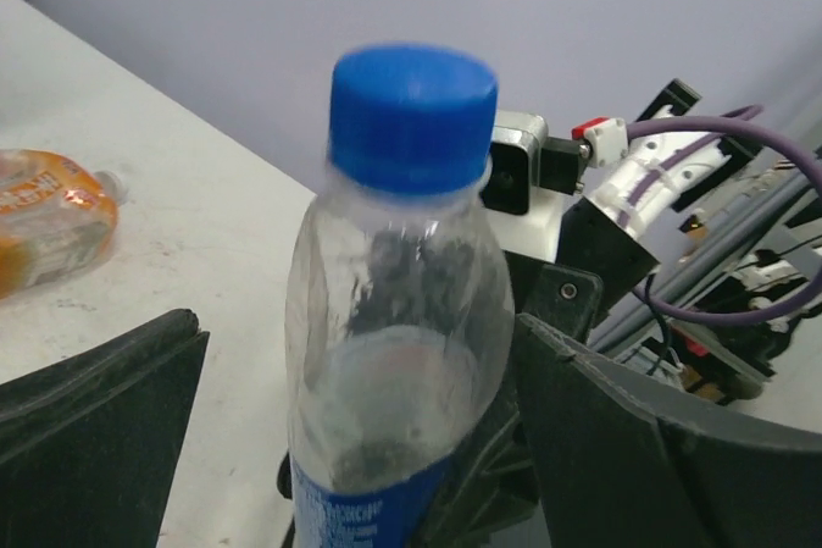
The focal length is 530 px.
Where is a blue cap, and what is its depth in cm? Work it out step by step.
Pixel: (414, 93)
Opposite edges: (330, 111), (492, 127)
Size in pixels = √((492 − 330)² + (127 − 111)²) = 163 px
True size ≈ 3.2 cm
Distance = focal length × true size / size in pixels = 530 × 3.2 / 163 = 10.4 cm
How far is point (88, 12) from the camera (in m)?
0.74
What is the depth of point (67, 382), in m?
0.09
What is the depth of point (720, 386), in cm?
135.8
